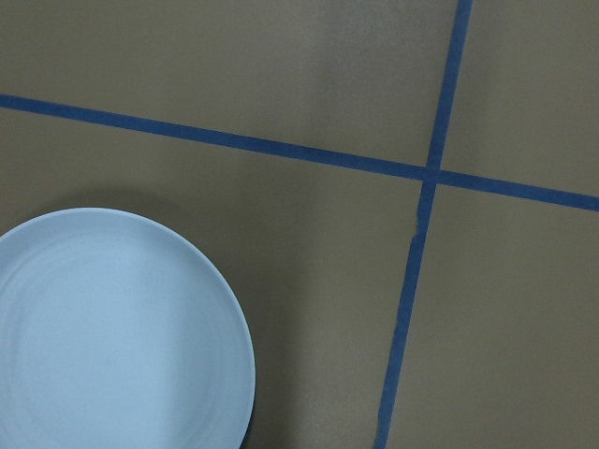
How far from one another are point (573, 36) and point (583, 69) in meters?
0.02

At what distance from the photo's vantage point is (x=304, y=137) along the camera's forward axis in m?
0.32

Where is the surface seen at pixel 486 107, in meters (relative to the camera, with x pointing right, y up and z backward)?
(0.132, 0.082, -0.307)

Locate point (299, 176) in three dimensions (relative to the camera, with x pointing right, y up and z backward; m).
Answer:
(-0.001, 0.034, -0.316)

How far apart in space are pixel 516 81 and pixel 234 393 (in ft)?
0.97

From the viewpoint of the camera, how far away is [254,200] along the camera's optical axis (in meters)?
0.32

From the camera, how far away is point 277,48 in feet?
1.03

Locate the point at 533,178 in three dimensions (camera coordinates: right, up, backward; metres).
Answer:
(0.165, 0.032, -0.307)

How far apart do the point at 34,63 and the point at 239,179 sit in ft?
0.58

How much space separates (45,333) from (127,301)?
0.07 meters

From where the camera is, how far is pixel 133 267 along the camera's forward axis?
316 mm

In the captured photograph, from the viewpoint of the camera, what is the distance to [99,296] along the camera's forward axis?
319 mm

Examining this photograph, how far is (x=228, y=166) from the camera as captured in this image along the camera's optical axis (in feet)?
1.04

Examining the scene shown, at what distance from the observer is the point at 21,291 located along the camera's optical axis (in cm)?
31.5

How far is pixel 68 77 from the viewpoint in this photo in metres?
0.32

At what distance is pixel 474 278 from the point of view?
0.31 meters

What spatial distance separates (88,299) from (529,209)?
0.33 meters

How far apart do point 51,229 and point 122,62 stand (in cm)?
13.2
